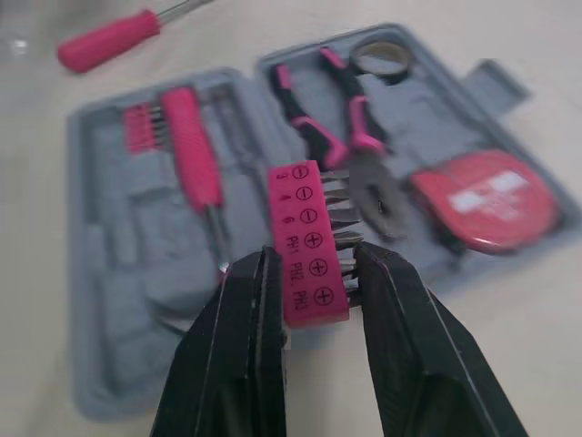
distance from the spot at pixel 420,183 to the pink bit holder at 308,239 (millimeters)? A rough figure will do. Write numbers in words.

One hundred ten millimetres

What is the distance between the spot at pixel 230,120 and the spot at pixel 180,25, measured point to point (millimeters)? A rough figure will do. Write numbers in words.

One hundred forty-eight millimetres

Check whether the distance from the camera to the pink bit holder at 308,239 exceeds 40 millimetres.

Yes

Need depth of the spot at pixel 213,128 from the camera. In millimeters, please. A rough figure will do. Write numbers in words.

Two hundred thirty millimetres

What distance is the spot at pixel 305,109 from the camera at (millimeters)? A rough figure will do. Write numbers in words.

Two hundred thirty-three millimetres

